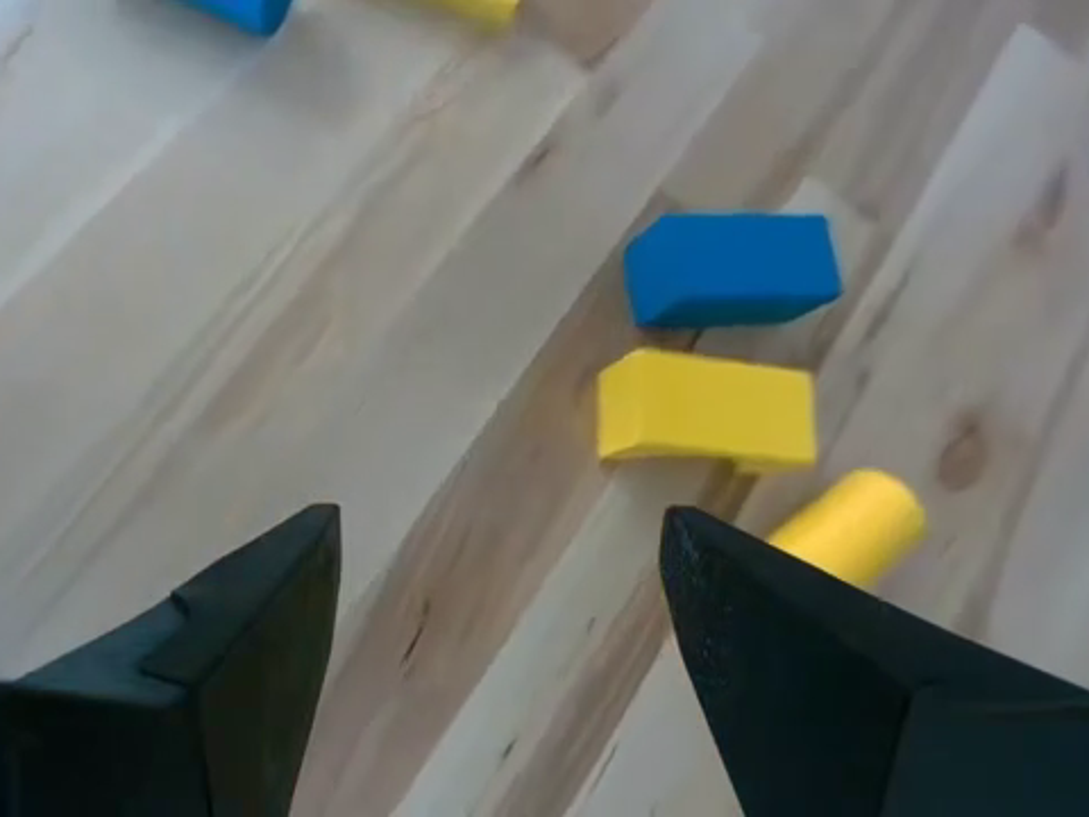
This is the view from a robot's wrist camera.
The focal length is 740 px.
[INFO] the yellow cylinder near (845,527) depth (from camera): 225 millimetres
[INFO] required jaw opening for the yellow block near (706,411): 30 millimetres
[INFO] dist the yellow block near (706,411) to the blue block near (731,264): 49 millimetres
